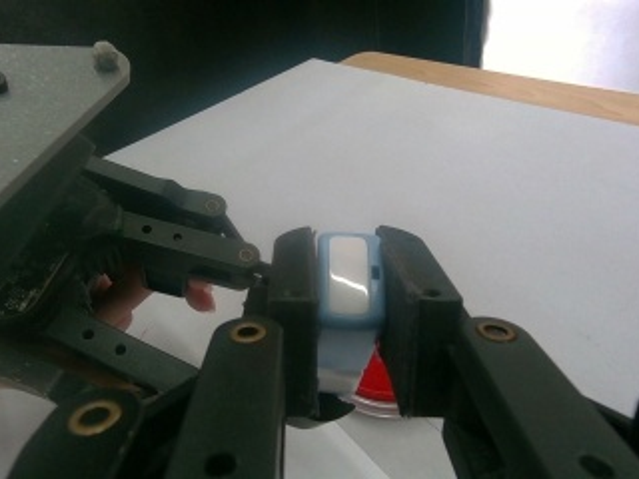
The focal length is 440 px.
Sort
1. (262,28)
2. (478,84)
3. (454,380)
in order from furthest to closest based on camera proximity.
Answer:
1. (262,28)
2. (478,84)
3. (454,380)

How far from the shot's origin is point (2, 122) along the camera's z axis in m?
0.084

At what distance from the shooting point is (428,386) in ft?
0.254

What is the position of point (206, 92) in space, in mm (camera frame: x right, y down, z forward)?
(-328, -426, 1246)

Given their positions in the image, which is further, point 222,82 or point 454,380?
point 222,82

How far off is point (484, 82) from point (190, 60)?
926mm

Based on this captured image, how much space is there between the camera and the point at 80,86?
3.64 inches

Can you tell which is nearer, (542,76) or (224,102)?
(224,102)

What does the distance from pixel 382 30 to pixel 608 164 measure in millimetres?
1273

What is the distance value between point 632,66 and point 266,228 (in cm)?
158.6

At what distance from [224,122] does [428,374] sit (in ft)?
1.504

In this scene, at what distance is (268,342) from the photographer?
0.067 m

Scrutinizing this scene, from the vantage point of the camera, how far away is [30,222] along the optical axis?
99mm

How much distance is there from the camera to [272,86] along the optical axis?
54.6cm

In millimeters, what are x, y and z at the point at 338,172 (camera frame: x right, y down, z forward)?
(16, -57, 371)

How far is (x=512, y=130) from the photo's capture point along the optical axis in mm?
373

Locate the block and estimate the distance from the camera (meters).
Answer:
(348, 286), 0.089 meters

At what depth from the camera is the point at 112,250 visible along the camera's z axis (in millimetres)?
139
